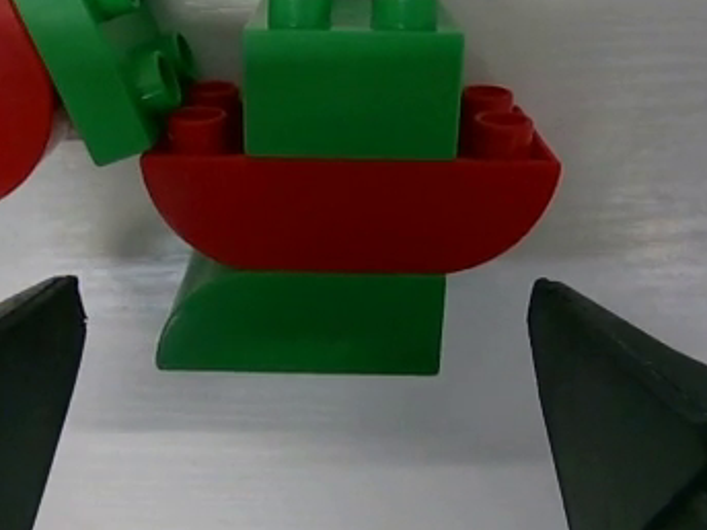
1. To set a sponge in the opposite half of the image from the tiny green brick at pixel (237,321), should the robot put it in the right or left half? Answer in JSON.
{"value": "right"}
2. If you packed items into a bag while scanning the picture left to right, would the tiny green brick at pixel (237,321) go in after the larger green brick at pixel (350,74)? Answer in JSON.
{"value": "no"}
